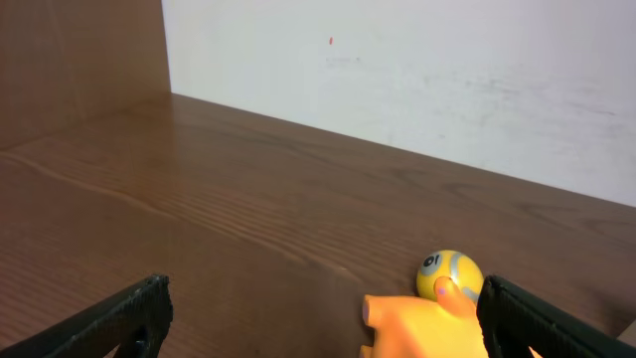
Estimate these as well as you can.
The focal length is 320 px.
Would a rightward sideways sweep of the gripper, in the camera's view, be the direction that could clip the orange toy located at [427, 328]?
Yes
To open up the sideways distance to the yellow ball located at [447, 263], should the arm shift left or right as seen by the wrist camera?
Left
